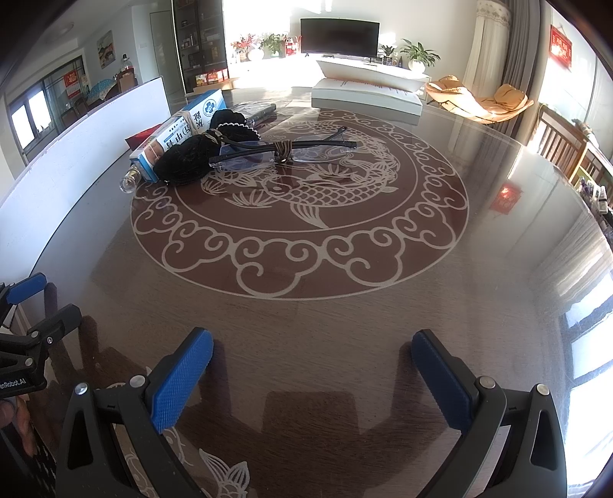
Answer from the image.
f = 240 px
Q1. Who's farther from the camera here, point (189,388) or point (382,140)?
A1. I'd go with point (382,140).

Q2. Is point (122,229) nearer to the point the photo was taken from than point (368,102)? Return a boolean.
A2. True

Q3. Tell me the distance from the viewpoint to point (341,395). Measure in cm.
A3. 10.1 centimetres from the camera.

Q4. Point (378,456) is how far from the camera (cm)?
A4. It's about 8.0 centimetres away.

Q5. Point (341,395) from point (382,140), distance (cm)?
A5. I'd say 28.0 centimetres.

Q6. From this vantage point, how far off is point (168,187) (cm)?
A6. It's roughly 20.4 centimetres from the lens.

